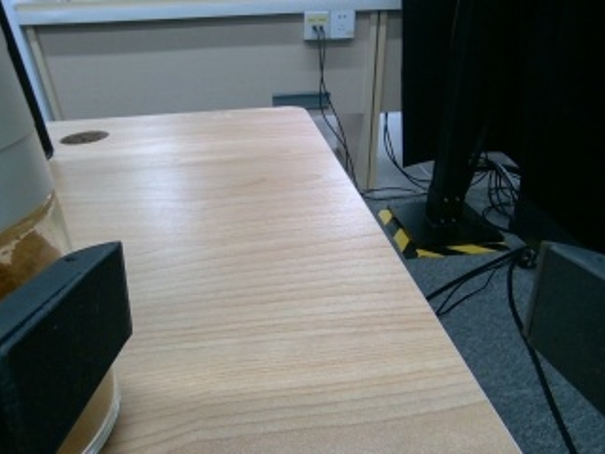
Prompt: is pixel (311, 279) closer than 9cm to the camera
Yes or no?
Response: no

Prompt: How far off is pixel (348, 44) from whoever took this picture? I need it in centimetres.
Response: Depth: 139.9cm.

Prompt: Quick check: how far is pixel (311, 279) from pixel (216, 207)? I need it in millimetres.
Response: roughly 107mm

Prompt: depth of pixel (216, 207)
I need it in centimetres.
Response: It's 28.8cm away.

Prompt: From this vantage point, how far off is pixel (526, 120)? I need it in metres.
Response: Roughly 1.143m.

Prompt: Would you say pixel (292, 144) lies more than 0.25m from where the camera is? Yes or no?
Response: yes

